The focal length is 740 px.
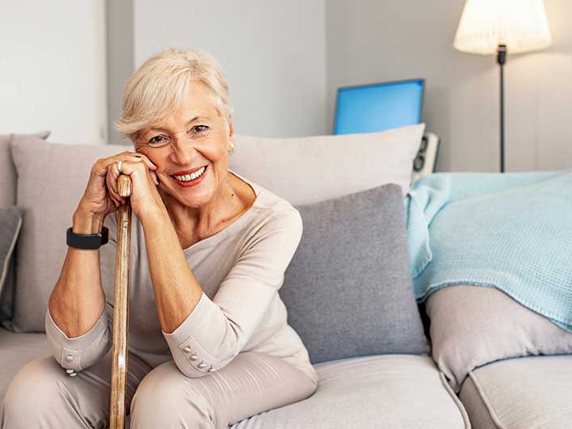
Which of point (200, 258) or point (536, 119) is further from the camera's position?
point (536, 119)

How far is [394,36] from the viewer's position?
3.70 meters

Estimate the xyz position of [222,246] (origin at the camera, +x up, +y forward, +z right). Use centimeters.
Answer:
(-7, 155, -13)

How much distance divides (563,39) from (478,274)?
1521 millimetres

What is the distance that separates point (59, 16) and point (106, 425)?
2827mm

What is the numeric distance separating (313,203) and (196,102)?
20.8 inches

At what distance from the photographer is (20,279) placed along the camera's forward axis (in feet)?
6.53

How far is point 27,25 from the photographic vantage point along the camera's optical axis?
143 inches

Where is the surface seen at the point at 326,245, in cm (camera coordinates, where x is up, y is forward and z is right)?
(-8, 180, 10)

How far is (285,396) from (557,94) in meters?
2.02

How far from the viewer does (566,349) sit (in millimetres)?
1675

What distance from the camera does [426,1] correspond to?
3.52m

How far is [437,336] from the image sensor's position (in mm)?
1747

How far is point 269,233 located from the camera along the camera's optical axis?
1.49m

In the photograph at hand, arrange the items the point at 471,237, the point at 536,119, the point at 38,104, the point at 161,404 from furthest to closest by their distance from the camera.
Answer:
the point at 38,104 > the point at 536,119 > the point at 471,237 > the point at 161,404

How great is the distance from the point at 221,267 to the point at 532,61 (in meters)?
2.05

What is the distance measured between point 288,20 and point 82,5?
1105 millimetres

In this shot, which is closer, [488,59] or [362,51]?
[488,59]

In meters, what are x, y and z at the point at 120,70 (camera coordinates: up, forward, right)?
(0.75, 3.81, -0.86)

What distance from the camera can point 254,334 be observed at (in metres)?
1.55

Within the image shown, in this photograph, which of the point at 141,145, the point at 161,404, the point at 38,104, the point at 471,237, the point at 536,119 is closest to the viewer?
the point at 161,404

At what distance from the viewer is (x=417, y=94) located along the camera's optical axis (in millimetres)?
3444

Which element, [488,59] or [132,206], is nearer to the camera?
[132,206]
